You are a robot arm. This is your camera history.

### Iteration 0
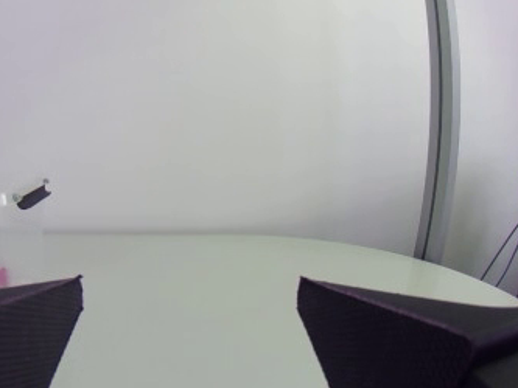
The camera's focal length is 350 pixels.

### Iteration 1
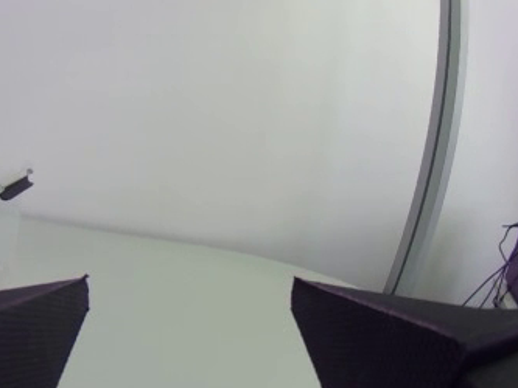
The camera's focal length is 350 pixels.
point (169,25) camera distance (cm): 69.7
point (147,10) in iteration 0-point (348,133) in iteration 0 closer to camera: point (147,10) in iteration 0
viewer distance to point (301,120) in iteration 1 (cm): 82.5
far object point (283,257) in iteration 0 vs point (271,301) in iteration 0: point (283,257) in iteration 0
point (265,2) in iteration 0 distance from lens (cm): 74.9
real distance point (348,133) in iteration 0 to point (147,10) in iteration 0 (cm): 56.5
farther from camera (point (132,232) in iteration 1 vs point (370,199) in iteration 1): point (370,199) in iteration 1
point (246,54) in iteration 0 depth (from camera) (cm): 76.4
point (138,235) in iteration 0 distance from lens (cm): 75.2
